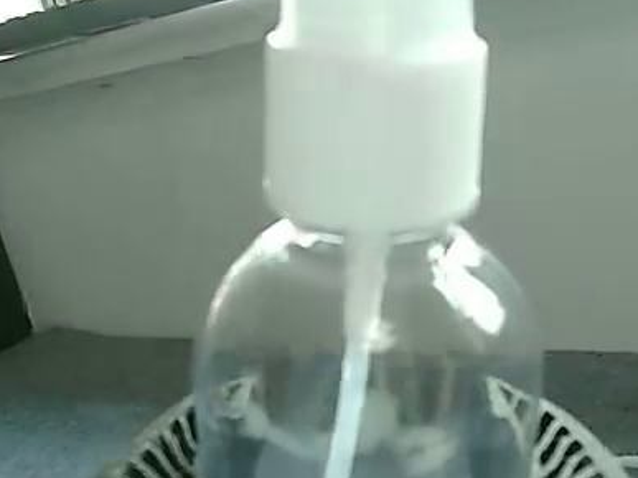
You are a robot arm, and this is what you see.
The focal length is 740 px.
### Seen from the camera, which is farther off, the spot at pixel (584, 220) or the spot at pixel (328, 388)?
the spot at pixel (584, 220)

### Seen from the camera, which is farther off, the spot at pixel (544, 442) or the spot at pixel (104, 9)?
the spot at pixel (104, 9)

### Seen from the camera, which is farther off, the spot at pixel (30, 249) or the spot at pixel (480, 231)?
the spot at pixel (30, 249)

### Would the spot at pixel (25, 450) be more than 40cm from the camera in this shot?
yes

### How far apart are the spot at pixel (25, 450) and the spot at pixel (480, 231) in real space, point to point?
approx. 35.0cm

